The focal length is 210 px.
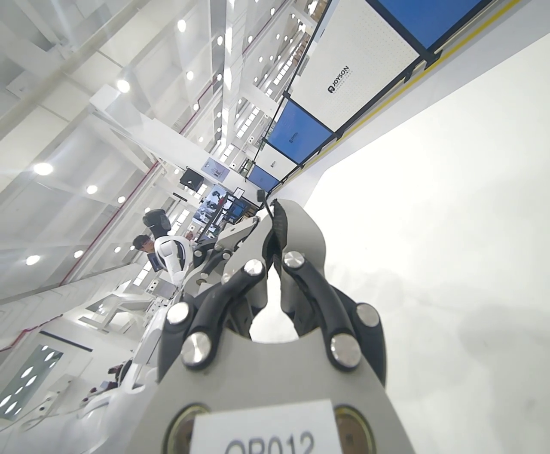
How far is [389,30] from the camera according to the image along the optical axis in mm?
1717

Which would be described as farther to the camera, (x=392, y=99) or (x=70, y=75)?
(x=70, y=75)

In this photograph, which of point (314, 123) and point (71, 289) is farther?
point (71, 289)

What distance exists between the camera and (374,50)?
189.2 cm

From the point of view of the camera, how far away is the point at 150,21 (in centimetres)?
332.4

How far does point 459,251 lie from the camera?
19.4 centimetres

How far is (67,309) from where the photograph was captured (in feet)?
15.637

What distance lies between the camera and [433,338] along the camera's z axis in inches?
6.80

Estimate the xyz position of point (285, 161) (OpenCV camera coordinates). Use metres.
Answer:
(0.187, -1.188, 4.246)

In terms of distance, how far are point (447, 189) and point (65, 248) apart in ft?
22.647

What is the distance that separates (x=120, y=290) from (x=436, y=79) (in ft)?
26.055

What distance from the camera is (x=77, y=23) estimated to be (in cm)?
285.9

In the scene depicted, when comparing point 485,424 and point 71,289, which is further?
point 71,289

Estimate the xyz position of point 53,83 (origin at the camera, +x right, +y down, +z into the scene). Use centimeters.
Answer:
(-361.2, -212.4, 304.2)

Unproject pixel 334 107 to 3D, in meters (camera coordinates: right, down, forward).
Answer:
(0.764, -1.465, 2.608)

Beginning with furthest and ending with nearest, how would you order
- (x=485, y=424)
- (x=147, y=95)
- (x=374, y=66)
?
(x=147, y=95), (x=374, y=66), (x=485, y=424)

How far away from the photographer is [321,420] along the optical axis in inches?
1.83

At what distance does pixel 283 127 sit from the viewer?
11.084ft

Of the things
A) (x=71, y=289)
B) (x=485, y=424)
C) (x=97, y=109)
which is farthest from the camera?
(x=71, y=289)

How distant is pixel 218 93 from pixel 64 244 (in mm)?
5536

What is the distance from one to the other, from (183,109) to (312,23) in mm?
4267

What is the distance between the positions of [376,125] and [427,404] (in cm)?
240.0

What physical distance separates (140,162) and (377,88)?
5522mm
